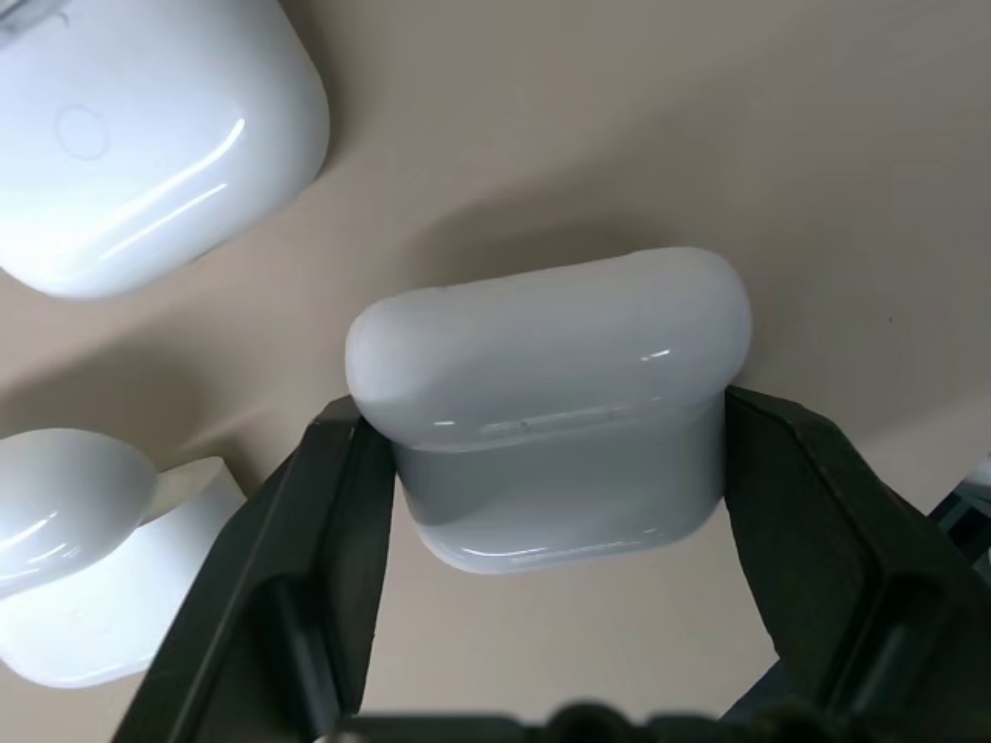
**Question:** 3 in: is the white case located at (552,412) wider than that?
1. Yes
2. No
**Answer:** 2

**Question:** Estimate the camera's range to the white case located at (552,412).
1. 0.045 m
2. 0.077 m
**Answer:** 2

